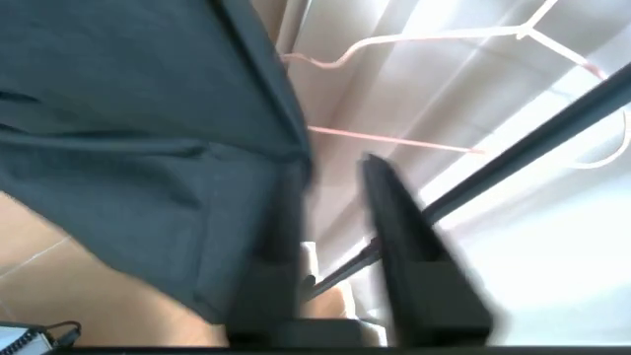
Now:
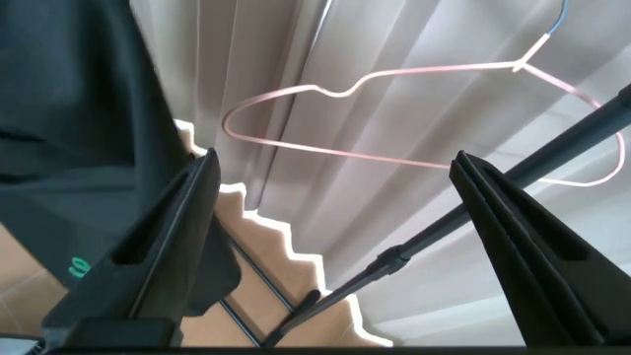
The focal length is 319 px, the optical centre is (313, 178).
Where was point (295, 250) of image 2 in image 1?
hidden
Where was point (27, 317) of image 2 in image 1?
[21, 303]
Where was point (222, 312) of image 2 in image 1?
hidden
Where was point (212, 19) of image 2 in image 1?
out of view
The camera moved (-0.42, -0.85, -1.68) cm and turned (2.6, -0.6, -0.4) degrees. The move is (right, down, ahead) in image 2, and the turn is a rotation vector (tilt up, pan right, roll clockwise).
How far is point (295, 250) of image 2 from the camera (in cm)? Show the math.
In image 1: hidden, so can't triangulate
Depth ≈ 127.6 cm
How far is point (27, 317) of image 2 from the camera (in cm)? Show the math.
In image 1: (21, 303)
Lens distortion: too large to triangulate
Depth ≈ 101.6 cm
